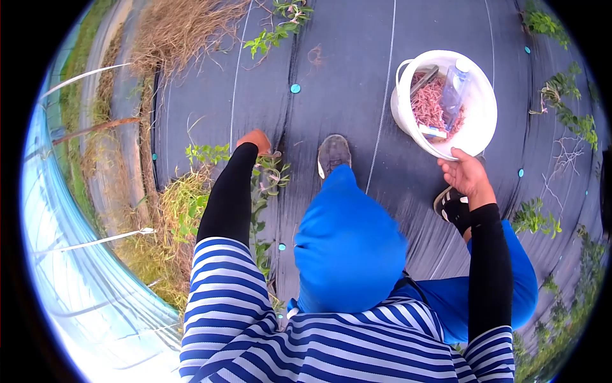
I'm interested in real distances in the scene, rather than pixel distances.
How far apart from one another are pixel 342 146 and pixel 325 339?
1.650 feet

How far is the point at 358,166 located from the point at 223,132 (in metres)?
0.481

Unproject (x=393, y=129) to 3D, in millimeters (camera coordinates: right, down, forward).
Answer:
(236, -207, 562)

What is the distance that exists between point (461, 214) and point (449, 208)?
0.167 ft

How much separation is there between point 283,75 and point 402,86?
14.75 inches

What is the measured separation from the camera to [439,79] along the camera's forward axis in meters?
0.401

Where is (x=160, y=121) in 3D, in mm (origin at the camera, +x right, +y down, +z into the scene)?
(-734, -340, 633)

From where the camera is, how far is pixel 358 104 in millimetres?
555

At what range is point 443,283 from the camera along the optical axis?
1.178 ft

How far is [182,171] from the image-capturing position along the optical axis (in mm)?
674

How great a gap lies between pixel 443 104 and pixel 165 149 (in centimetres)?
105.5

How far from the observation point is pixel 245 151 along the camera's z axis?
1.302 ft

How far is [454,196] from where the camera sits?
50.6 centimetres

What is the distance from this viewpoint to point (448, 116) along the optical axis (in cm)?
40.0

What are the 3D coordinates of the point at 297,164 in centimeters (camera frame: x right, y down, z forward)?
(-7.1, -9.8, 63.0)

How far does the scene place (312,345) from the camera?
17.0 centimetres

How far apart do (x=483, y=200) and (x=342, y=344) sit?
13.70 inches

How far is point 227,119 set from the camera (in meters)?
0.583
